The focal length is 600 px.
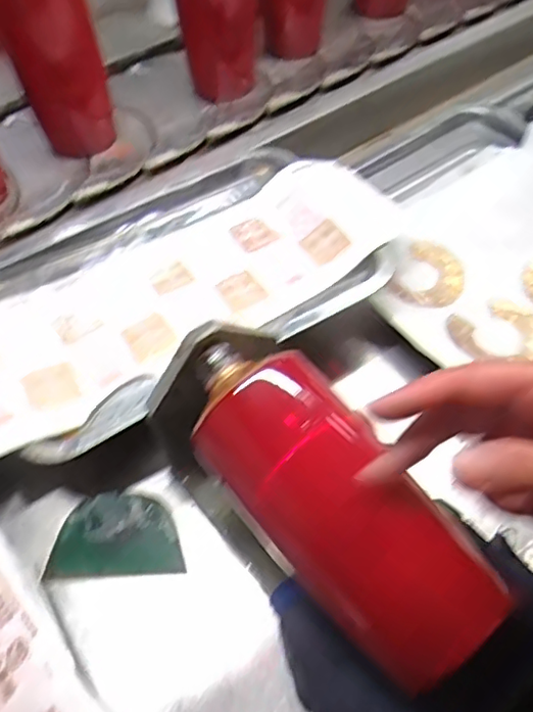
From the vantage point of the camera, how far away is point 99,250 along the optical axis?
52.2cm

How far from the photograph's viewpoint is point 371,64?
2.291ft

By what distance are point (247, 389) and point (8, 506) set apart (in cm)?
21.6

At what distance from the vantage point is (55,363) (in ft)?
1.47

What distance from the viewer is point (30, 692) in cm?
33.5

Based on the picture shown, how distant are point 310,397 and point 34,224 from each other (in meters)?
0.37

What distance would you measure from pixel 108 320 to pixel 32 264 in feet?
0.33

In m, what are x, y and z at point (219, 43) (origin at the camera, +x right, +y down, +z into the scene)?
(-0.049, -0.325, 0.636)

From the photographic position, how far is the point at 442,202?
2.060 feet

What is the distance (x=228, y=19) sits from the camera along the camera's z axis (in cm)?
60.9

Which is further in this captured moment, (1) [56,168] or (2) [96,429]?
(1) [56,168]

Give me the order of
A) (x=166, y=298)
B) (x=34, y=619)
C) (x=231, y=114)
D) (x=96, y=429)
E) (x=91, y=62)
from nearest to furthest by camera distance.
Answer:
(x=34, y=619)
(x=96, y=429)
(x=166, y=298)
(x=91, y=62)
(x=231, y=114)

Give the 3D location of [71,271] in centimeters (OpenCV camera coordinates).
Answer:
(-16.2, -7.0, 50.9)

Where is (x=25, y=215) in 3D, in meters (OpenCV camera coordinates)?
(-0.227, -0.132, 0.577)

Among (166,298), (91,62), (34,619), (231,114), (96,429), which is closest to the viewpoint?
(34,619)

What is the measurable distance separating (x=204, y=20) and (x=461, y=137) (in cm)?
29.9

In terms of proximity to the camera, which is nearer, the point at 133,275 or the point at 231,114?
the point at 133,275

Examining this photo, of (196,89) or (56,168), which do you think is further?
(196,89)

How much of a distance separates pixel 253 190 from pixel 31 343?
23.4 centimetres

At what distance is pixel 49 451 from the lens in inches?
15.58

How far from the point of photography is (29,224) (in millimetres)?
570

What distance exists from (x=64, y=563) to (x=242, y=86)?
0.54 m

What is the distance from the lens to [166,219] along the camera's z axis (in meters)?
0.53
